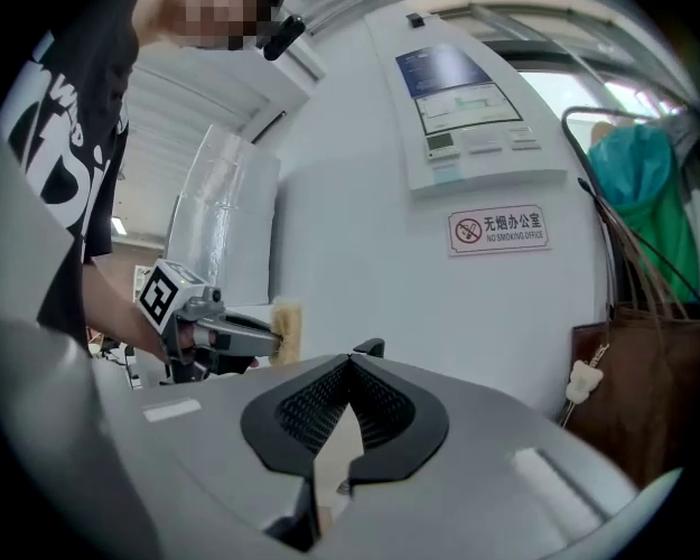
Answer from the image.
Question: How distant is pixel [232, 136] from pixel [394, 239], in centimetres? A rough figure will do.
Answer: 75 cm

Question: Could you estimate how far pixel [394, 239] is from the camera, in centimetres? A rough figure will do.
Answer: 45 cm

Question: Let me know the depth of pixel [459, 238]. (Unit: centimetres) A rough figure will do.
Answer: 36 cm

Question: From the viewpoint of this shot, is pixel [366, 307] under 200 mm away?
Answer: No

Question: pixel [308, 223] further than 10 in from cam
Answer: Yes

